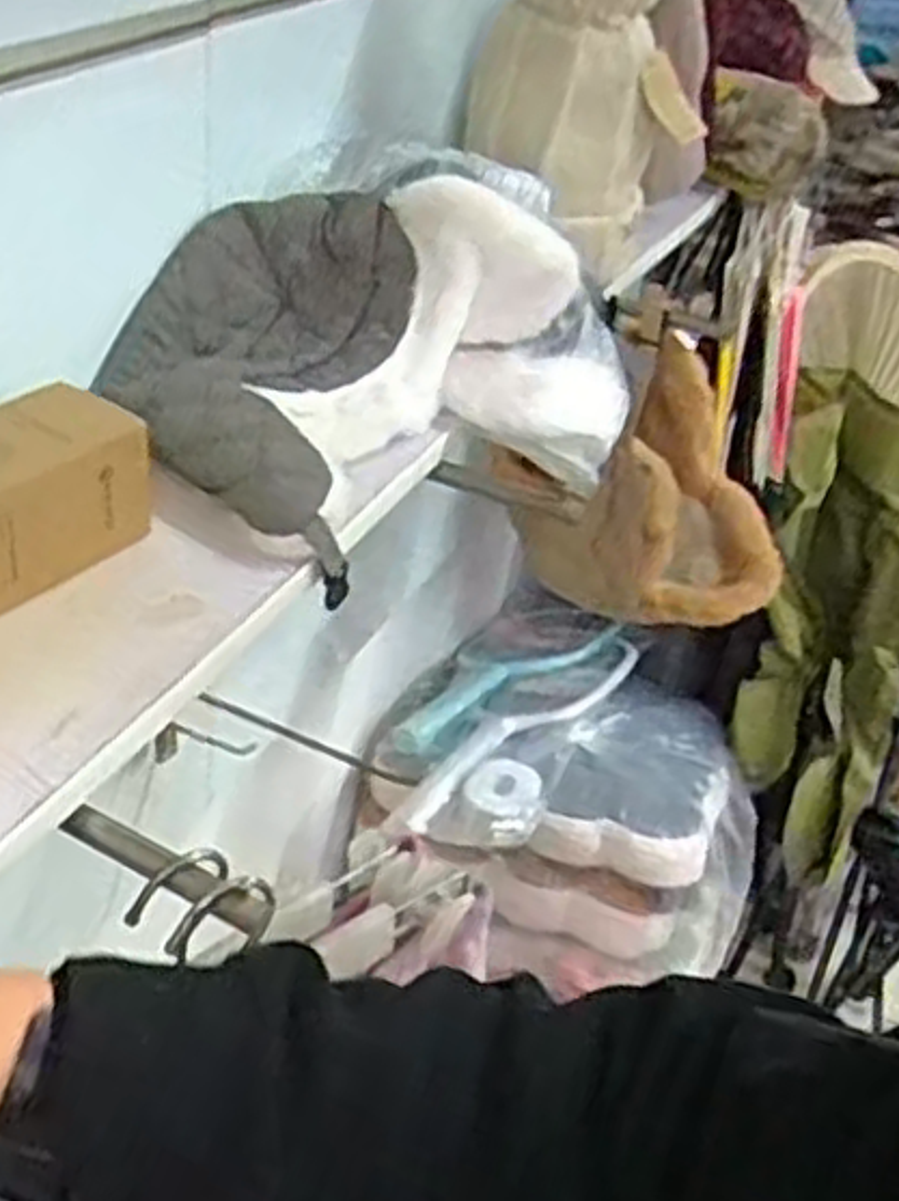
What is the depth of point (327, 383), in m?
0.800
